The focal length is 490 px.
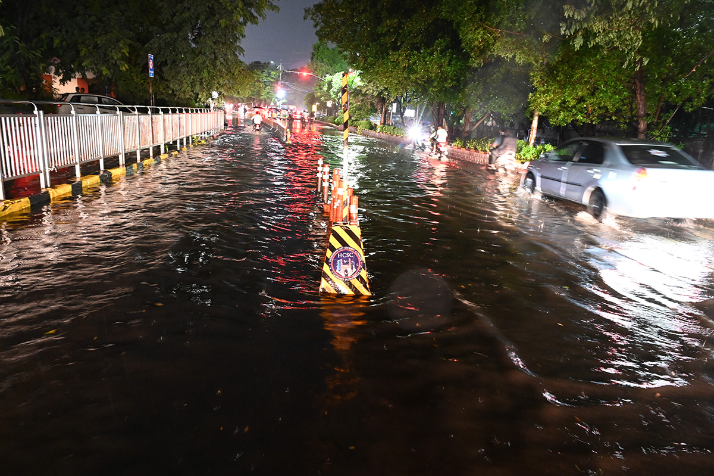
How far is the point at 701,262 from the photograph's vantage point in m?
7.81

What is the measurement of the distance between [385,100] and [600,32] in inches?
1435

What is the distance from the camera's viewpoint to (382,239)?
830 centimetres

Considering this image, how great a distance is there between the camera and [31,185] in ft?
35.5

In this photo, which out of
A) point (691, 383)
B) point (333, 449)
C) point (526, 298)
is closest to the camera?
point (333, 449)

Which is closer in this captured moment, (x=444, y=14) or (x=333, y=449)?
(x=333, y=449)

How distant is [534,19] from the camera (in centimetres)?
1712

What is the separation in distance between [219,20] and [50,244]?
23637mm

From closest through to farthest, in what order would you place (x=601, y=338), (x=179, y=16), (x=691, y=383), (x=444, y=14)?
(x=691, y=383)
(x=601, y=338)
(x=444, y=14)
(x=179, y=16)

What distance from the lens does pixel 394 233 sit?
8742 millimetres

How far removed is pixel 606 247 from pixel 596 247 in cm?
18

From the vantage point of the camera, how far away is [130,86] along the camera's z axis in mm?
28406

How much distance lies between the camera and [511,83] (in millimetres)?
23219

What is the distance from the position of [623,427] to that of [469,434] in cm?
115

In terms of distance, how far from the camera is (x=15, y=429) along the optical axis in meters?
3.08

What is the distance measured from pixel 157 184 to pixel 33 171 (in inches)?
124

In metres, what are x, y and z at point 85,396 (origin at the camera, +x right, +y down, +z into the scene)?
(-1.90, 1.11, 3.46)

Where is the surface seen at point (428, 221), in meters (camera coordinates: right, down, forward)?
(1.43, -0.33, 9.88)

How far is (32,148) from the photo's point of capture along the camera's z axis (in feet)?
31.5

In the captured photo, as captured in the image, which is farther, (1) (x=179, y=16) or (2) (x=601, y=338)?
(1) (x=179, y=16)

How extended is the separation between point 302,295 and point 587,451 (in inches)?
129

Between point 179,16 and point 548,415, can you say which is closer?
point 548,415

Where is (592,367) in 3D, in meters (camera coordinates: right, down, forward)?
(2.08, 1.14, 4.36)
